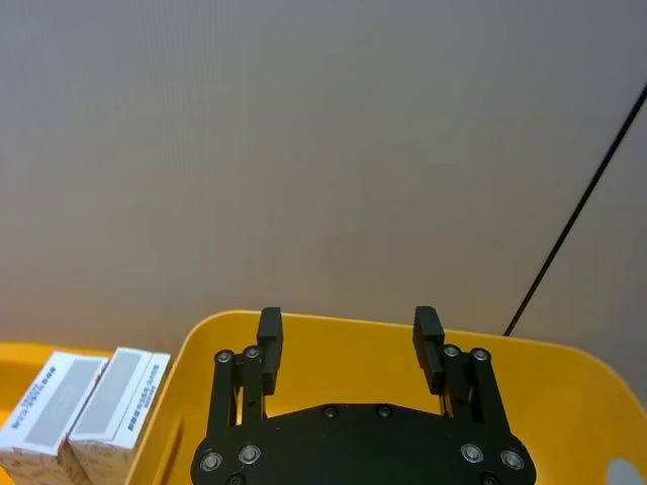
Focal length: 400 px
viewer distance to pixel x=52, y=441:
20.7 cm
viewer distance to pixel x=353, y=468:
10.7 cm
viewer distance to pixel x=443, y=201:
22.6 cm
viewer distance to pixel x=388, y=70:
18.5 cm
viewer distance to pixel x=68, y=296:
28.4 cm
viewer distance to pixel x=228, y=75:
18.9 cm
